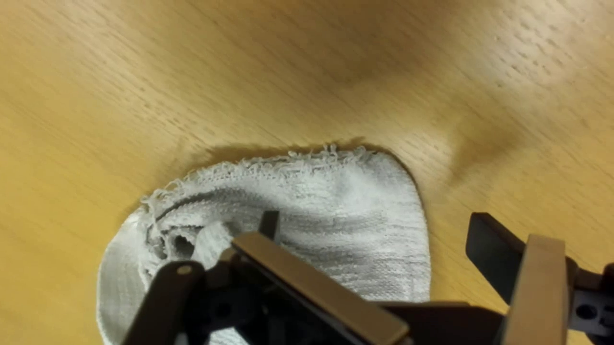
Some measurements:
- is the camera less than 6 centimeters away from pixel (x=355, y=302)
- no
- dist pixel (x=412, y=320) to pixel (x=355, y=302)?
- Taking depth into account, pixel (x=412, y=320) and pixel (x=355, y=302) are 1.5 centimeters apart.
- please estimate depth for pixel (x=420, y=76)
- Pixel (x=420, y=76) lies at roughly 16.2 centimeters from the camera.
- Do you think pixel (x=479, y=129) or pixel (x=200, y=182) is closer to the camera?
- Comparing how far pixel (x=479, y=129) and pixel (x=200, y=182) are from the camera, the nearer is pixel (x=479, y=129).
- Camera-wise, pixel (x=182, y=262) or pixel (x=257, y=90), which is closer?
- Between pixel (x=182, y=262) and pixel (x=257, y=90), the one that comes first in depth is pixel (x=182, y=262).
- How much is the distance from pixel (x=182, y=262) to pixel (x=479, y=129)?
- The 3D distance between pixel (x=182, y=262) and pixel (x=479, y=129) comes to 14.3 centimeters.
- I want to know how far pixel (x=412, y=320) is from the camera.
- Pixel (x=412, y=320) sits 8.5 centimeters from the camera.
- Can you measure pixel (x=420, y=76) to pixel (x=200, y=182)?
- distance from pixel (x=420, y=76) to pixel (x=200, y=182) is roughly 13.0 centimeters
